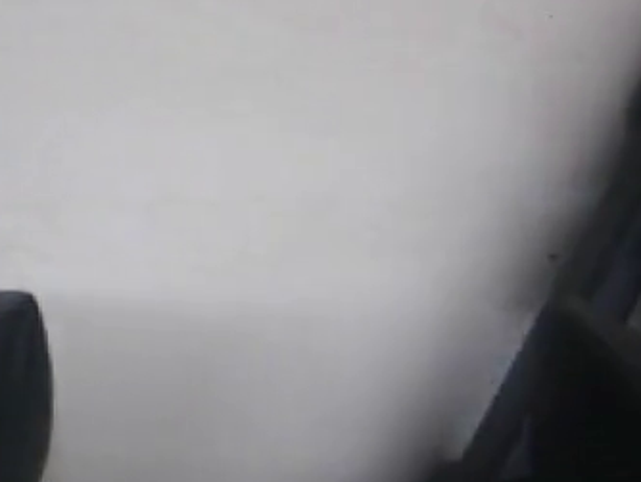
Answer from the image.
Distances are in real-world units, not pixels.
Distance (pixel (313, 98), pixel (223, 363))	8 cm.
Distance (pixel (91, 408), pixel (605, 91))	18 cm.
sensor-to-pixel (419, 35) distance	28 cm.
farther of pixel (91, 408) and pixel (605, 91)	Pixel (605, 91).
